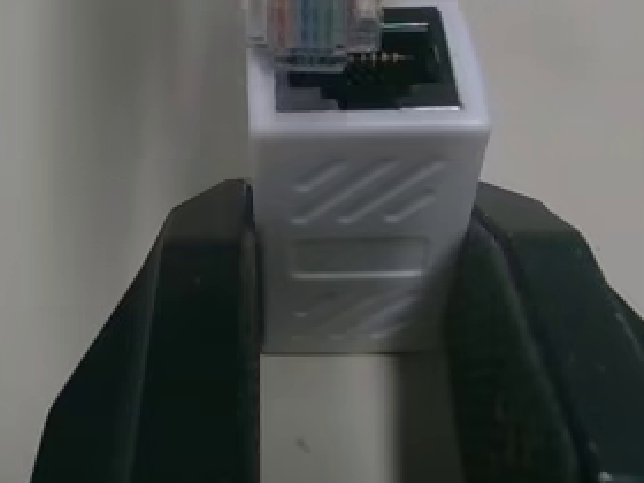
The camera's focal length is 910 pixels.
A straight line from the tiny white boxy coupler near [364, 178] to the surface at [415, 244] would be 0.010 m long.
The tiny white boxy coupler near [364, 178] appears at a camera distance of 0.077 m.
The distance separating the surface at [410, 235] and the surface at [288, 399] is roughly 0.024 m.
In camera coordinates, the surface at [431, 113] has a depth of 0.075 m.
